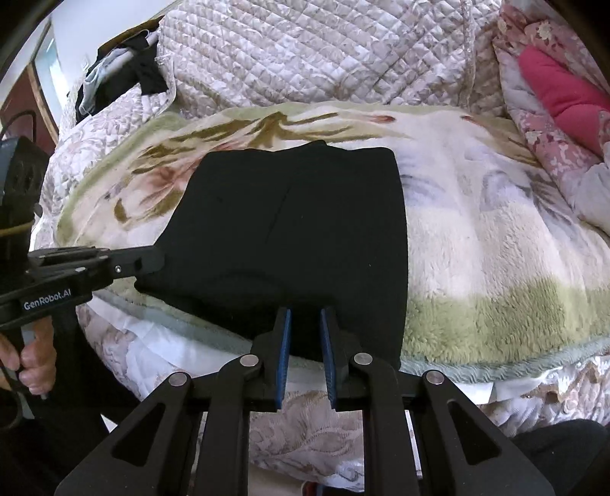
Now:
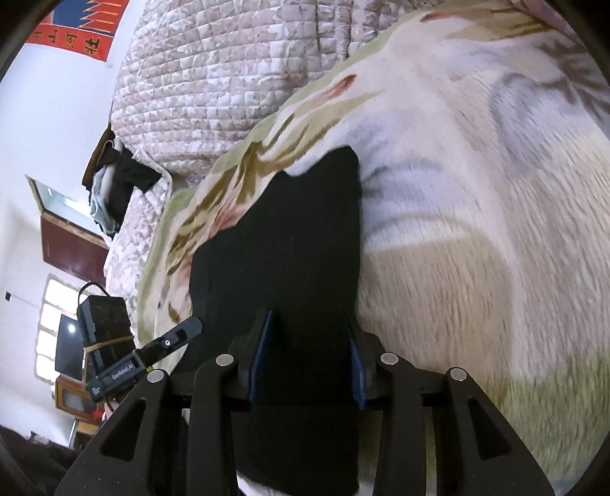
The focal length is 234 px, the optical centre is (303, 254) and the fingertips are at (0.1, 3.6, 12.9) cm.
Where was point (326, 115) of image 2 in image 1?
[369, 129]
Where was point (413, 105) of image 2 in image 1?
[434, 158]
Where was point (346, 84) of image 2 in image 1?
[386, 120]
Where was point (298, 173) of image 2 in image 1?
[345, 148]
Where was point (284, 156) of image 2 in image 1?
[316, 135]
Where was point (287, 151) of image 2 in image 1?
[320, 133]
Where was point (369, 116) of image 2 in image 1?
[404, 147]
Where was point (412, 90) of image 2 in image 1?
[435, 150]
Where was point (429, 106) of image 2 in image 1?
[443, 164]
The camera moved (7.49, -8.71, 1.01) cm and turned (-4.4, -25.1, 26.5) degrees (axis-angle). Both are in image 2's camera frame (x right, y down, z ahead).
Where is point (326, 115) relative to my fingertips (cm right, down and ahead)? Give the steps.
Match in image 1: (369, 129)
Lens distortion: significant, but it mostly cancels in the depth
With the camera's turn undone = (369, 129) rotated by (4.4, 25.1, -26.5) degrees = (414, 30)
Shift in x = 414 − 326 = 88 px
Pixels from centre = 414 − 303 = 111 px
Depth = (focal length × move right − pixels from centre × move ahead) ÷ shift = (234 × 7.49 − 111 × 1.01) ÷ 88 = (1752.66 − 112.11) ÷ 88 = 1640.55 ÷ 88 = 18.6 cm
Right of the camera ≈ 2.1 cm
Down from the camera ≈ -12.6 cm
Offset = (right, down, depth) − fingertips = (2.1, -12.6, 18.6) − (0.1, 3.6, 12.9) = (2.0, -16.2, 5.7) cm
Would the fingertips close on that exact spot? no
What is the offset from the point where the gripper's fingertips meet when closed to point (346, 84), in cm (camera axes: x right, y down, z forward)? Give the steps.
Match in image 1: (386, 120)
Lens distortion: significant, but it mostly cancels in the depth
With the camera's turn undone = (386, 120) rotated by (4.4, 25.1, -26.5) degrees = (431, 2)
Shift in x = 431 − 346 = 85 px
Pixels from centre = 431 − 303 = 128 px
Depth = (focal length × move right − pixels from centre × move ahead) ÷ shift = (234 × 7.49 − 128 × 1.01) ÷ 85 = (1752.66 − 129.28) ÷ 85 = 1623.38 ÷ 85 = 19.1 cm
Right of the camera ≈ 4.4 cm
Down from the camera ≈ -17.4 cm
Offset = (right, down, depth) − fingertips = (4.4, -17.4, 19.1) − (0.1, 3.6, 12.9) = (4.3, -21.0, 6.2) cm
Would the fingertips close on that exact spot? no
